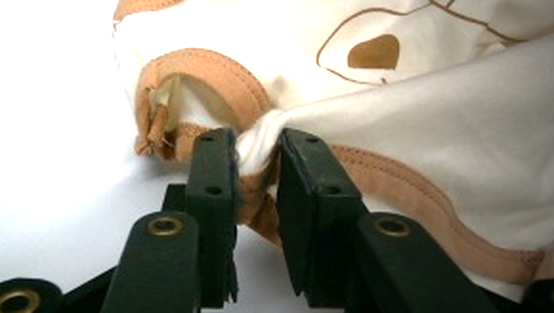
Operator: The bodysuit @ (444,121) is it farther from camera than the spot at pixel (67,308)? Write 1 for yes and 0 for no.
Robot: 1
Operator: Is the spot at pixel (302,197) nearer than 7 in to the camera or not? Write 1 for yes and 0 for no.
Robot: 1
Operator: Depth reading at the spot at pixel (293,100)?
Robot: 4.7 in.
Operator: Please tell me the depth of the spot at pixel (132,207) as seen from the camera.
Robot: 5.2 in.
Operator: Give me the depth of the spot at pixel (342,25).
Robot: 6.5 in.
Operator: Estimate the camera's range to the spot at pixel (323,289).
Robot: 3.3 in.
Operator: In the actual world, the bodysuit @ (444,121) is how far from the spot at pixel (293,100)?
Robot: 1.6 in.
